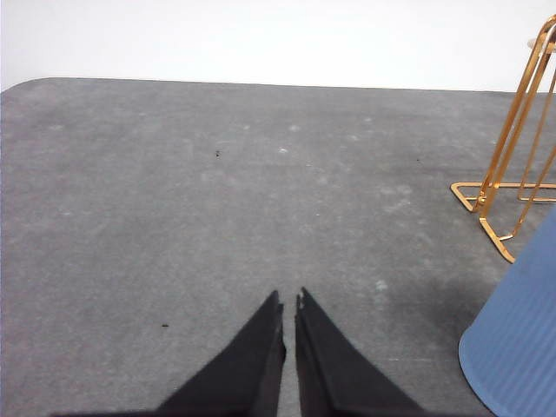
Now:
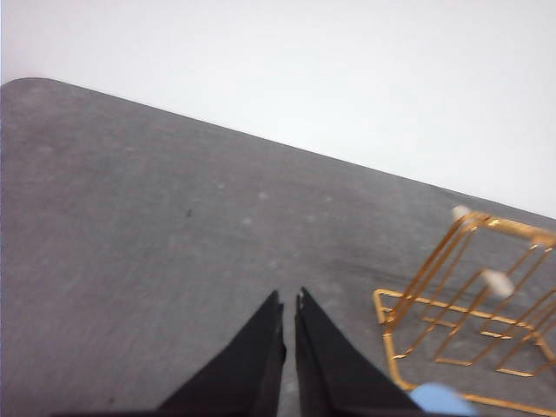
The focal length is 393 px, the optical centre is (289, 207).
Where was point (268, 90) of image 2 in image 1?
[275, 28]
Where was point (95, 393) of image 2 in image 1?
[144, 321]
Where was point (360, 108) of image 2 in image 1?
[379, 19]
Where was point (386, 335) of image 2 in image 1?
[482, 220]
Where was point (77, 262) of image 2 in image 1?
[103, 209]
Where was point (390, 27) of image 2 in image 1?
out of view
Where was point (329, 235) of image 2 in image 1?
[380, 148]
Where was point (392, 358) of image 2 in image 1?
[498, 240]
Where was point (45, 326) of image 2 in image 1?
[75, 268]
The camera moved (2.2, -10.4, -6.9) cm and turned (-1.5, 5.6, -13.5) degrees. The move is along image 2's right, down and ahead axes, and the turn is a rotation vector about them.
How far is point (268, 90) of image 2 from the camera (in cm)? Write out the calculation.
Match in image 1: (275, 28)
Lens distortion: small
With the camera's turn undone = (275, 28) rotated by (1.5, -5.6, 13.5) degrees = (280, 12)
Shift in y = 12 - 90 = -78 px
Pixels from centre = 12 - 207 = -195 px
Depth = (focal length × move down - pixels from centre × move ahead) / shift = (393 × (-10.4) - (-195) × (-6.9)) / (-78) = (-4087.2 - 1345.5) / (-78) = -5432.7 / (-78) = 69.6 cm
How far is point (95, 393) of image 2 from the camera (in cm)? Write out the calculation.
Match in image 1: (144, 321)
Lens distortion: small
With the camera's turn undone = (144, 321) rotated by (1.5, -5.6, 13.5) degrees = (77, 272)
Shift in y = 272 - 393 = -121 px
Pixels from centre = 272 - 207 = 65 px
Depth = (focal length × move down - pixels from centre × move ahead) / shift = (393 × (-10.4) - 65 × (-6.9)) / (-121) = (-4087.2 - (-448.5)) / (-121) = -3638.7 / (-121) = 30.1 cm
